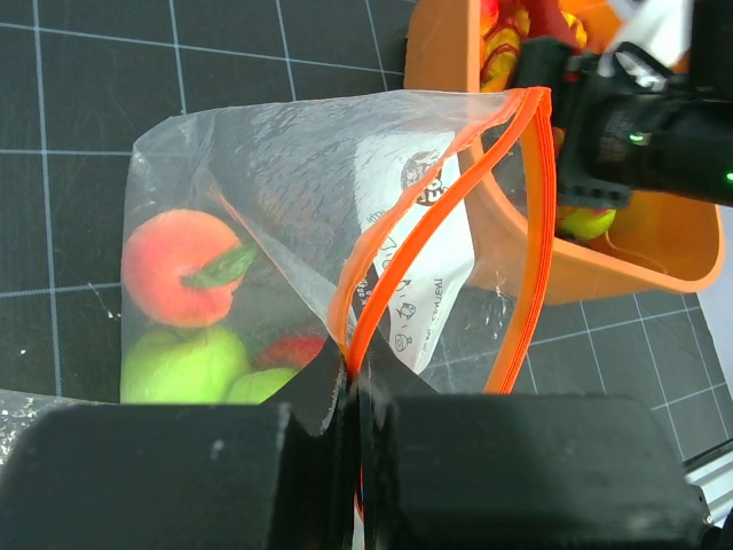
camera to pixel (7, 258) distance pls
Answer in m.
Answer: approx. 0.310 m
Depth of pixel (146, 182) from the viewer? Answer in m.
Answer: approx. 0.351 m
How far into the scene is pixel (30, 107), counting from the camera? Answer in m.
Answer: approx. 0.340 m
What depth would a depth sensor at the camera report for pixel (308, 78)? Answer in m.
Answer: approx. 0.454 m
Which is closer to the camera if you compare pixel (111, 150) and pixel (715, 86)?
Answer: pixel (715, 86)
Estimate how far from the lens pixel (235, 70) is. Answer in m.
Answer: approx. 0.422 m
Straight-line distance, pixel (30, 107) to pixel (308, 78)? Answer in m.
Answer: approx. 0.239 m
